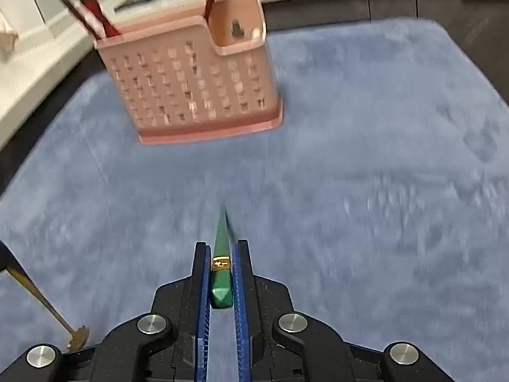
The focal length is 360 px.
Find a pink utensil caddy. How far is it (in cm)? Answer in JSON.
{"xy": [192, 84], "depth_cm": 38.5}
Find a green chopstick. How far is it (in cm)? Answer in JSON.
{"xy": [222, 269], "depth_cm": 11.7}
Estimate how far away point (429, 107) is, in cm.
36.6
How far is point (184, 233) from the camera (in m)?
0.332
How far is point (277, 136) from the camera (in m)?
0.400
